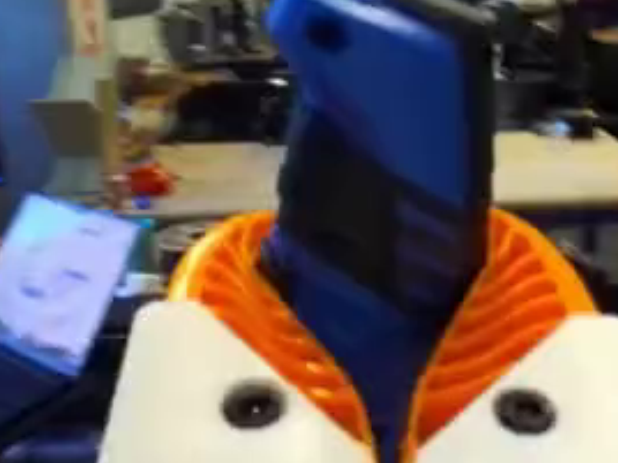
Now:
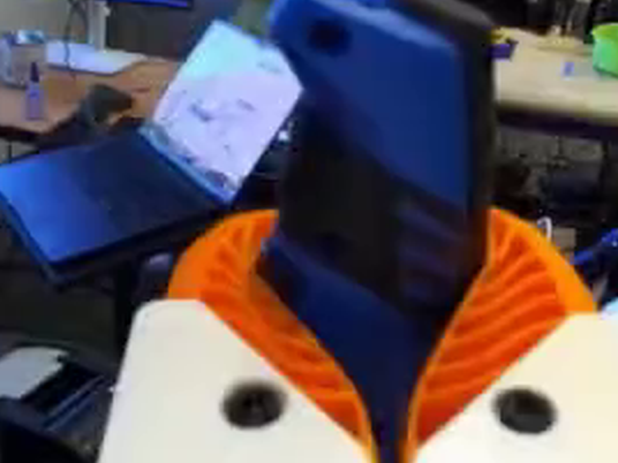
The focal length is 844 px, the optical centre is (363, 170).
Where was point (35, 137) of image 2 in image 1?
out of view
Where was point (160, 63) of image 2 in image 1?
out of view
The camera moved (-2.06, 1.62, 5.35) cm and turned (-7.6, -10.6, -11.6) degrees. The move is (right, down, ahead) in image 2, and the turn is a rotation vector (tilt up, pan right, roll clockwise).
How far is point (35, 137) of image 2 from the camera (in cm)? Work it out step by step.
Match in image 1: out of view, so can't triangulate
Depth: about 159.0 cm
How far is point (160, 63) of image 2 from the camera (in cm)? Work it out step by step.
Match in image 1: out of view, so can't triangulate
Depth: about 209.9 cm
